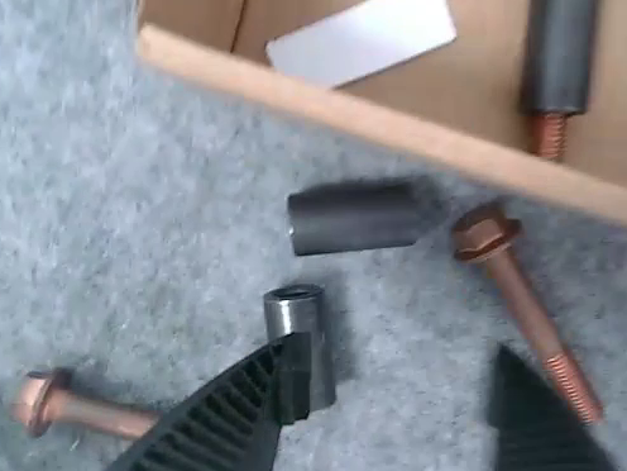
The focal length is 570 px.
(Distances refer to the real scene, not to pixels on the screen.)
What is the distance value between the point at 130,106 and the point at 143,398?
88 millimetres

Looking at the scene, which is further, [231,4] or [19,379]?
[19,379]

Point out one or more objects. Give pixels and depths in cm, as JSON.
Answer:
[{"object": "dark sleeve", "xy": [298, 314], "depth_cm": 15.8}, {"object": "white label", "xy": [365, 33], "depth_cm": 15.9}, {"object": "copper bolt", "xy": [529, 308], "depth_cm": 15.9}]

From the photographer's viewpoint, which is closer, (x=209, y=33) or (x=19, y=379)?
(x=209, y=33)

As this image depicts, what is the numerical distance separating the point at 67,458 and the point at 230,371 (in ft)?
0.333

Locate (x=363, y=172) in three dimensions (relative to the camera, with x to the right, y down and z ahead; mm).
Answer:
(15, -18, 167)

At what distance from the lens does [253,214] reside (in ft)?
0.560

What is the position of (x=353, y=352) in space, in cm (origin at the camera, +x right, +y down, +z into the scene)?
(1.2, 3.6, 17.5)

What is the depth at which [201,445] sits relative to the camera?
9.5 centimetres

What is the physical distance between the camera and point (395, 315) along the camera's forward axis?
17.2cm

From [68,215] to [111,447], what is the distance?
7.4 centimetres

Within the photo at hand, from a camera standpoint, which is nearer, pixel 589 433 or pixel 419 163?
pixel 589 433

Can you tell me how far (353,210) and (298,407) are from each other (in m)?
0.056

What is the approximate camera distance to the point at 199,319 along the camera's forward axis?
0.176 meters

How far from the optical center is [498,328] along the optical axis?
17.1 centimetres

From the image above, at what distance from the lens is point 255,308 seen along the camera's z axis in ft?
0.572

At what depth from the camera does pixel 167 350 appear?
0.178 metres

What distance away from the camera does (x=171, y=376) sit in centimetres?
17.9
